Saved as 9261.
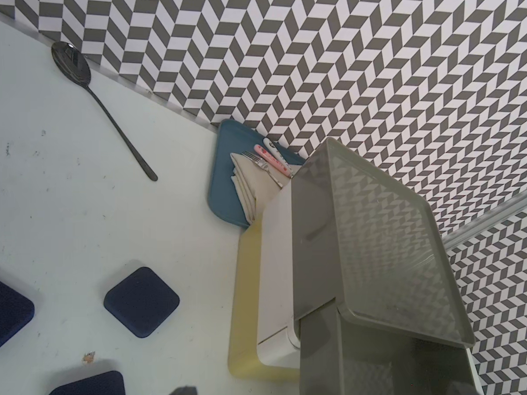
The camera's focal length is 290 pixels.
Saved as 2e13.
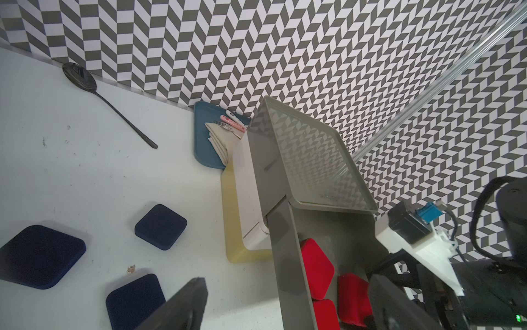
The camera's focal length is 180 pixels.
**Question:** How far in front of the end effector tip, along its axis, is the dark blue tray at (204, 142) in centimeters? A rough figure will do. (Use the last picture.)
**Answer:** 38

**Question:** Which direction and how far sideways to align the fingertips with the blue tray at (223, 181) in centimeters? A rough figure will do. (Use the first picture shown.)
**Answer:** 14 to the left

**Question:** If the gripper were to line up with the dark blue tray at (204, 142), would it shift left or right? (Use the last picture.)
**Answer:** left

